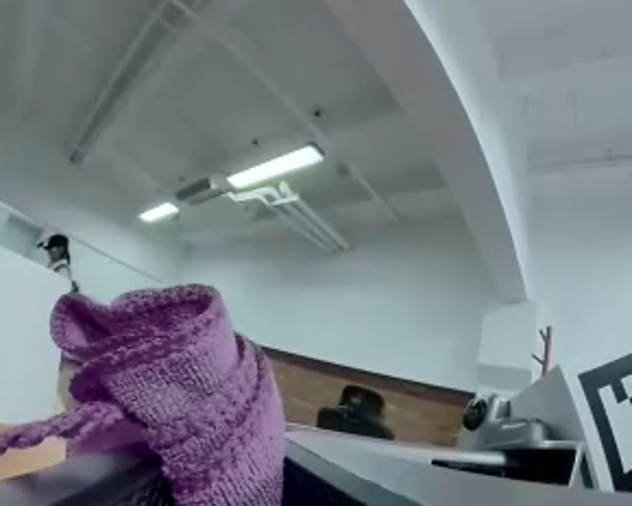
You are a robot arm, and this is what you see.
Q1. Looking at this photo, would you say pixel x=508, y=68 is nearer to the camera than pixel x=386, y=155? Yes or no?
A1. Yes.

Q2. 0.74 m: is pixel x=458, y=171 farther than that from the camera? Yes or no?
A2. Yes.

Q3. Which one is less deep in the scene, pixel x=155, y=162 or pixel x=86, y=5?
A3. Pixel x=86, y=5.

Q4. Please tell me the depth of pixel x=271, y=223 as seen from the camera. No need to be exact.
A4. 5.2 m.

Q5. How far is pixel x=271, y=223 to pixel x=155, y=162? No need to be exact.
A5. 2.1 m.

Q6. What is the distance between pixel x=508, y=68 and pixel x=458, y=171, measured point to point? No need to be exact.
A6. 1.3 m.

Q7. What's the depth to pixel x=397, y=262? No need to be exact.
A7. 3.7 m.

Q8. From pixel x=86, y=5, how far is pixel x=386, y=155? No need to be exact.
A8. 3.4 m.

